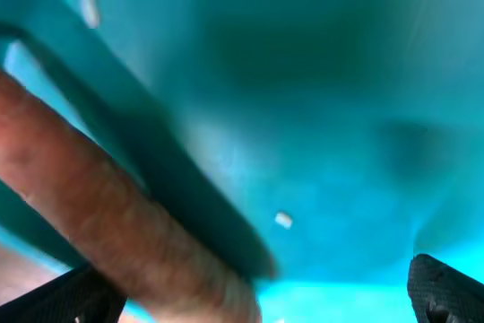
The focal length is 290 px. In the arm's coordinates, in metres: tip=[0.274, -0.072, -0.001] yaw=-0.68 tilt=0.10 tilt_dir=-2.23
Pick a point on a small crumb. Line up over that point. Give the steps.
Small crumb: at (284, 220)
Going straight down, the gripper lands at: (268, 246)
Offset right in the picture ≈ 0.006 m
Offset up in the picture ≈ 0.013 m
Picture right, in the arm's axes = (cos(yaw), sin(yaw)) = (cos(-0.68), sin(-0.68)) = (0.778, -0.629)
Picture up, in the arm's axes = (-sin(yaw), cos(yaw)) = (0.629, 0.778)
Move = offset right × picture right + offset up × picture up = 0.006 × (0.778, -0.629) + 0.013 × (0.629, 0.778) = (0.013, 0.006) m
Target = tip + move = (0.274, -0.072) + (0.013, 0.006) = (0.287, -0.066) m
Distance to move = √(0.013² + 0.006²) = 0.014 m
Already lined up (within 0.02 m)? 0.014 < 0.02, so yes
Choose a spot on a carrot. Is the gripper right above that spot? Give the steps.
Carrot: at (43, 158)
Going straight down, the gripper lands at: (268, 246)
Offset right in the picture ≈ -0.046 m
Offset up in the picture ≈ 0.048 m
Picture right, in the arm's axes = (cos(yaw), sin(yaw)) = (cos(-0.68), sin(-0.68)) = (0.778, -0.629)
Picture up, in the arm's axes = (-sin(yaw), cos(yaw)) = (0.629, 0.778)
Move = offset right × picture right + offset up × picture up = -0.046 × (0.778, -0.629) + 0.048 × (0.629, 0.778) = (-0.006, 0.066) m
Target = tip + move = (0.274, -0.072) + (-0.006, 0.066) = (0.268, -0.006) m
Distance to move = √((-0.006)² + 0.066²) = 0.066 m
Lined up (within 0.02 m)? 0.066 ≥ 0.02, so no
